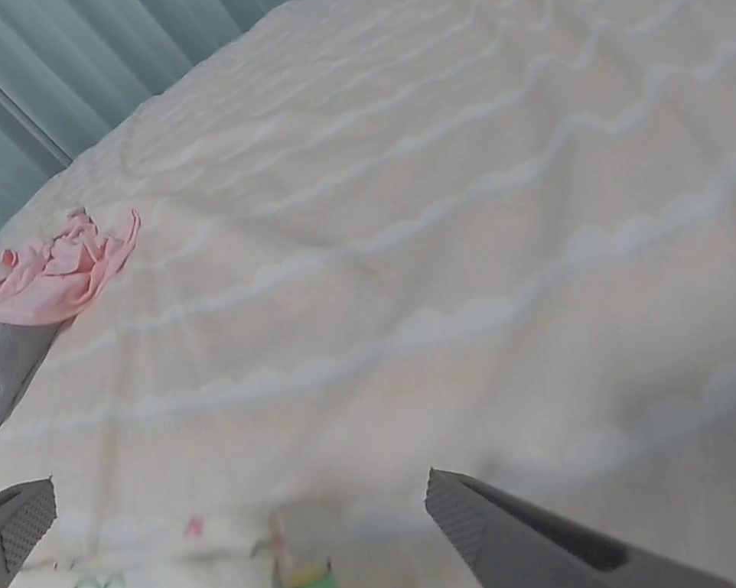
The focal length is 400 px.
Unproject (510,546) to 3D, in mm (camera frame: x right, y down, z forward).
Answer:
(29, 45, 68)

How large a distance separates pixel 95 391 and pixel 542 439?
28.5 cm

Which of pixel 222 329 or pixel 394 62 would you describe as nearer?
pixel 222 329

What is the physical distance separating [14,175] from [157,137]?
1005 millimetres

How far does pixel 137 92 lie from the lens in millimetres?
1045

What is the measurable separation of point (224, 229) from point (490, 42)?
278mm

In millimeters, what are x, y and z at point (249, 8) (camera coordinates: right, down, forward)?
(-302, -877, 1010)

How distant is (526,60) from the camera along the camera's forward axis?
0.279 meters

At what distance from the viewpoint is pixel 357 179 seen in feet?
0.909

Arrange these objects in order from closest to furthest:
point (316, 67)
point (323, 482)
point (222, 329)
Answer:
point (323, 482) < point (222, 329) < point (316, 67)

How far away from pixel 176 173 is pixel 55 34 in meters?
1.022

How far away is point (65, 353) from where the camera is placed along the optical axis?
0.985 ft

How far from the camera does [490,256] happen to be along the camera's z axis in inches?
7.75

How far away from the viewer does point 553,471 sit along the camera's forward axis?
13.4 centimetres

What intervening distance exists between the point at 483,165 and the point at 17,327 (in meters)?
0.425

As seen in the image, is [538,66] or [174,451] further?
[538,66]

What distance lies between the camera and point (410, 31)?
0.404 metres

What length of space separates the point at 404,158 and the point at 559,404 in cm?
18.7

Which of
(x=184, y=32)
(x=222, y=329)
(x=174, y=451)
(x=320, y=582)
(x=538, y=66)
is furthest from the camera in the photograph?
(x=184, y=32)

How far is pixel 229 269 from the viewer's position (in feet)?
0.872

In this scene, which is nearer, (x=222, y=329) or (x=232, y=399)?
(x=232, y=399)

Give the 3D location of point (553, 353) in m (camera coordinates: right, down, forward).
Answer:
(0.074, 0.023, 0.158)

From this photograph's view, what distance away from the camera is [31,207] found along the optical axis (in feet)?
2.891
